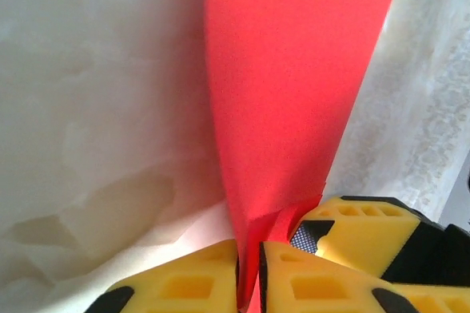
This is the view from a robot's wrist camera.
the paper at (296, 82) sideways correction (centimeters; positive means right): +1.5
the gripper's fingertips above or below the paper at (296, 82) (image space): below
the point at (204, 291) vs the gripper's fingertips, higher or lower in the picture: lower
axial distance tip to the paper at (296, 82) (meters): 0.042
